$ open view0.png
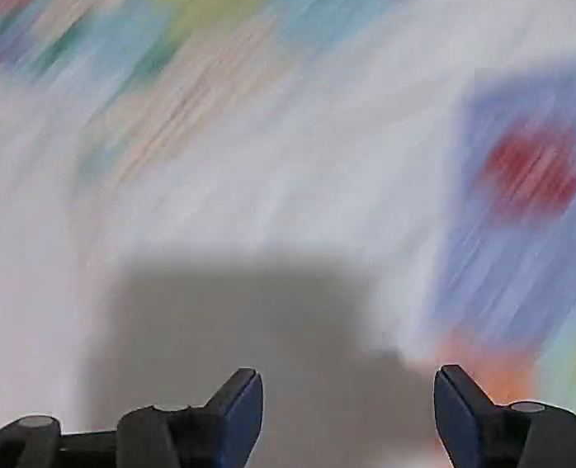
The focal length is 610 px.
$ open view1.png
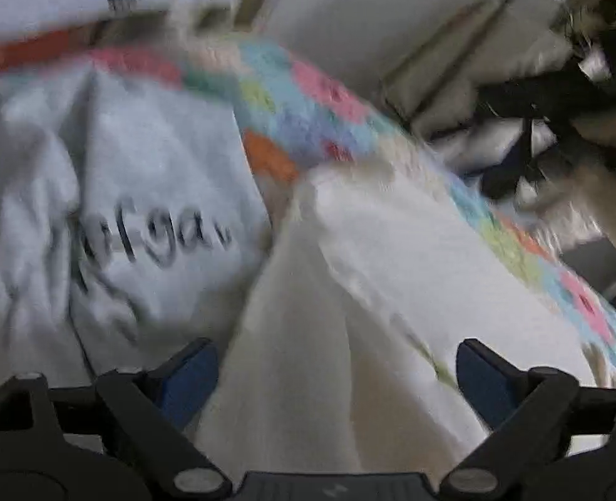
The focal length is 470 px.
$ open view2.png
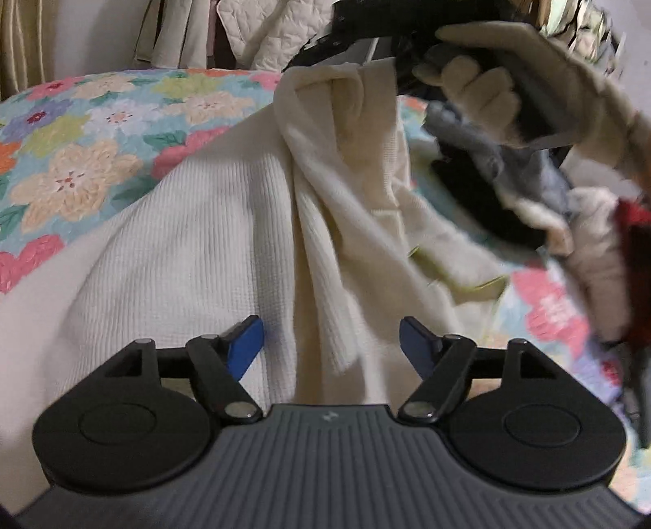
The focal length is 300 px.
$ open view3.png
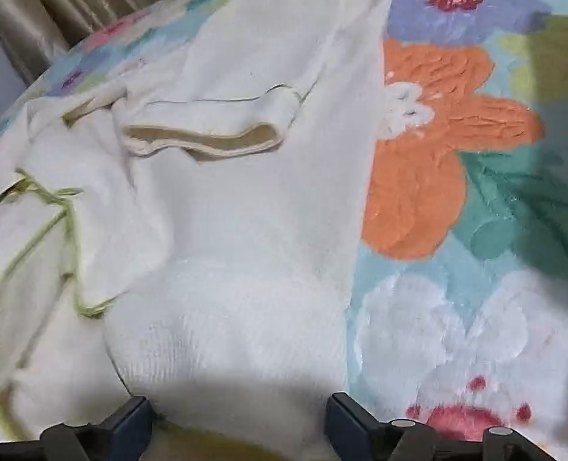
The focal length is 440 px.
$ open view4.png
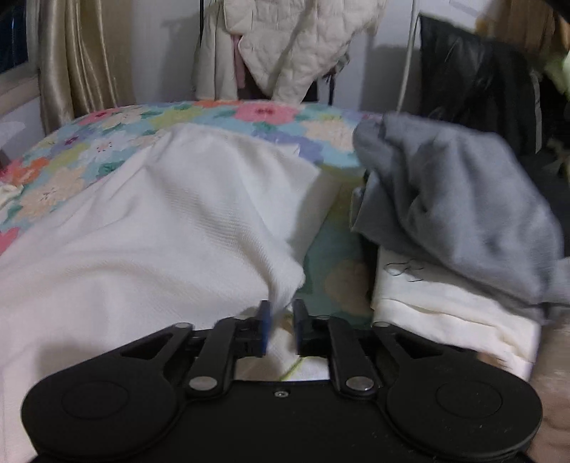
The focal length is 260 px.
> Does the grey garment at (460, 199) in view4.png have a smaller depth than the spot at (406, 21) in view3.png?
Yes
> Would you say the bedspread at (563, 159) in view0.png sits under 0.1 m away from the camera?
No
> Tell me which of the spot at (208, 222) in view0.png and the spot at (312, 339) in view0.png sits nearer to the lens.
The spot at (312, 339) in view0.png
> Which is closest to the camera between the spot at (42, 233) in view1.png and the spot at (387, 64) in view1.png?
The spot at (42, 233) in view1.png
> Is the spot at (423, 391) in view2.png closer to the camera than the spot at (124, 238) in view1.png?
Yes
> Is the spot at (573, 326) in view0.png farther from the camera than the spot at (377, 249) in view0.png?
No
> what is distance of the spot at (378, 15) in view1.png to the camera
1.281 m
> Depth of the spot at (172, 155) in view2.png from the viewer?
0.329 m
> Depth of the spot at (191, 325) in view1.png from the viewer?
0.200 m
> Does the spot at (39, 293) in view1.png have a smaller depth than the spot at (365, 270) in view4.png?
Yes
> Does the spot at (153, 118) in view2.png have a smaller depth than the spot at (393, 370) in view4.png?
No
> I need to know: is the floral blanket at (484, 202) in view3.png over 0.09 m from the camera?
Yes
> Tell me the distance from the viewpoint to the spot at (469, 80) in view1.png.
1.004 m
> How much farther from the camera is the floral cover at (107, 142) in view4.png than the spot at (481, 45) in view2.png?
0.316 m
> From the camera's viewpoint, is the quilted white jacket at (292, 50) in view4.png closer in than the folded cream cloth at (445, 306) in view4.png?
No
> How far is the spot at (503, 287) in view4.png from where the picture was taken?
0.128 m
